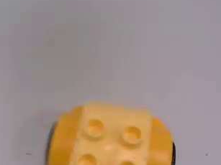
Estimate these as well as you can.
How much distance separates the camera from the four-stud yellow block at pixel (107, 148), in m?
approx. 0.118 m

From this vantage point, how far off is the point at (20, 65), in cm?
approx. 19.3 cm

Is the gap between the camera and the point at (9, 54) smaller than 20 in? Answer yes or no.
yes

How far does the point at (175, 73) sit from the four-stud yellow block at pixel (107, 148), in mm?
approx. 96 mm

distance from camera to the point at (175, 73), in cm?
approx. 19.6 cm

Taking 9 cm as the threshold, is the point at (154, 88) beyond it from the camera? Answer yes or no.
yes

